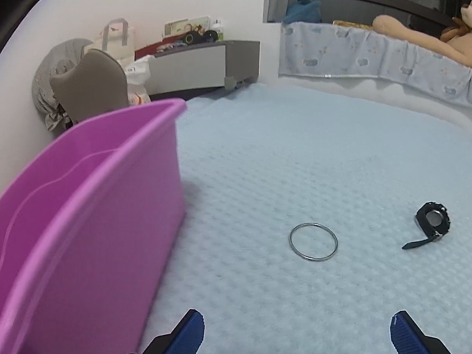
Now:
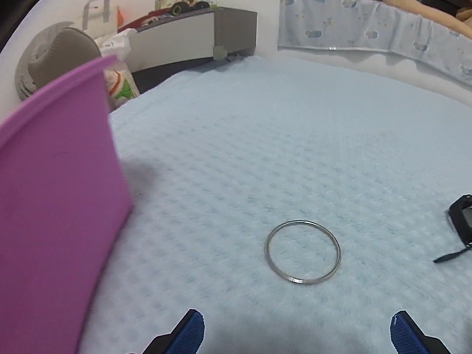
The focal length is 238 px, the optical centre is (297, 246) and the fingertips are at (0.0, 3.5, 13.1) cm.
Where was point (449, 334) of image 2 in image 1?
[417, 309]
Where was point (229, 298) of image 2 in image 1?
[269, 270]
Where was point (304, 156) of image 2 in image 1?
[310, 179]
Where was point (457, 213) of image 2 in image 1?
[421, 216]
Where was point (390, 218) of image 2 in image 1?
[371, 220]
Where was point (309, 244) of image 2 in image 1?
[318, 237]
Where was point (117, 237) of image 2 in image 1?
[177, 238]
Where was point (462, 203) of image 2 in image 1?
[425, 209]
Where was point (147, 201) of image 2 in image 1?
[197, 210]
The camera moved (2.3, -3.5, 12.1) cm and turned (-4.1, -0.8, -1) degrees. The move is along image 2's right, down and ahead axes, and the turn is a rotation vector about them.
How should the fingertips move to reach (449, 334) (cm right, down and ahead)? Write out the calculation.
Match in image 1: (417, 309)
Lens distortion: too large to triangulate
Depth ≈ 18.0 cm
Right of the camera ≈ 14.3 cm
Down from the camera ≈ 8.4 cm
From the fingertips = (right, down, depth) - fingertips = (14.3, 8.4, 18.0) - (0.0, 3.5, 13.1) = (14.3, 4.9, 4.9) cm
If I closed now, would that point be between the fingertips? no
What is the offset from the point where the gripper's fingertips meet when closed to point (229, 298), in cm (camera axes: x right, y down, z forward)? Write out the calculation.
Match in image 1: (269, 270)
Lens distortion: small
Without the rotation = (269, 270) rotated by (4.1, 0.8, 1) degrees = (272, 252)
Parallax in y = 252 - 298 = -46 px
Pixels from centre = 252 - 246 = 6 px
Depth = (focal length · move down - pixels from centre · move ahead) / parallax = (238 · (-3.5) - 6 · 12.1) / (-46) = (-833 - 72.6) / (-46) = -905.6 / (-46) = 19.7 cm
Right of the camera ≈ -6.0 cm
Down from the camera ≈ 4.5 cm
From the fingertips = (right, down, depth) - fingertips = (-6.0, 4.5, 19.7) - (0.0, 3.5, 13.1) = (-6.0, 1.0, 6.6) cm
If I closed now, would that point be between the fingertips? no
